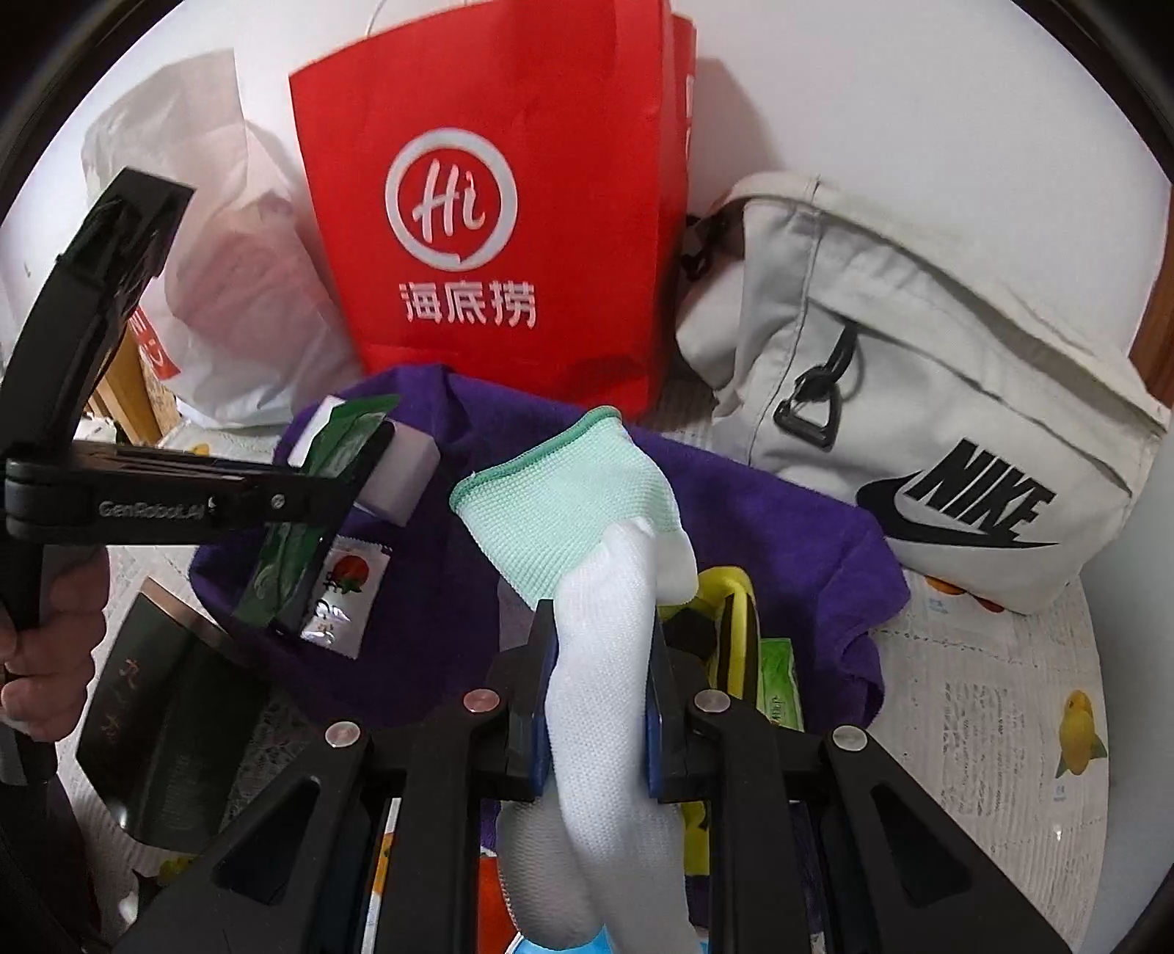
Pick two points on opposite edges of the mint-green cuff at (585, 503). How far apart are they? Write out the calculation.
True size ~ 6.6 cm
Edges: (487, 557), (656, 466)
Size in pixels = sqrt((656 - 487)**2 + (557 - 466)**2) = 192 px
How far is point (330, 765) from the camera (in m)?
0.05
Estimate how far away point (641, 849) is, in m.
0.07
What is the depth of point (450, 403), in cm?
27.8
